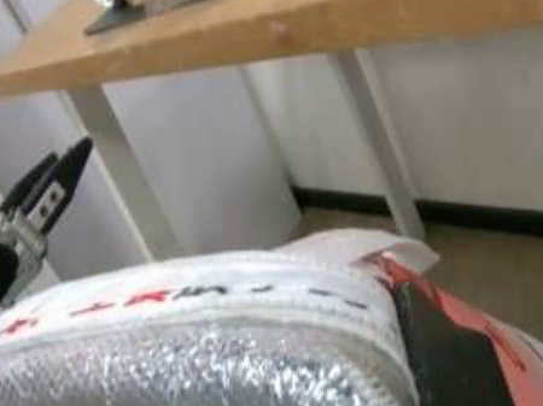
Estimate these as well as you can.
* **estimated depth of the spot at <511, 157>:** 1128 mm.
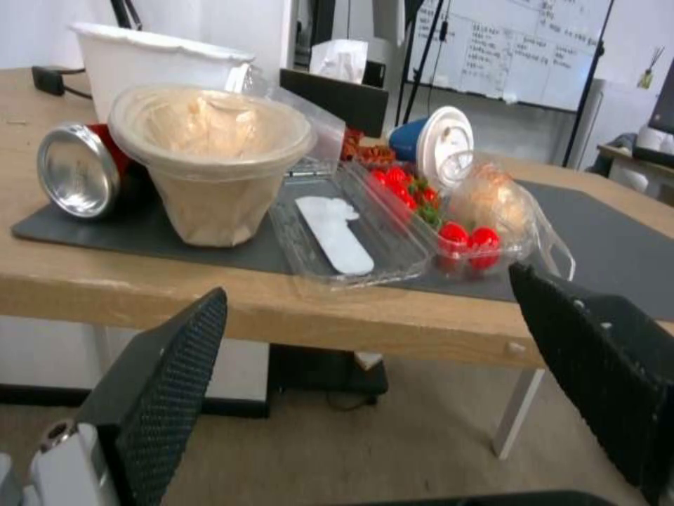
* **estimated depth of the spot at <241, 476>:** 929 mm.
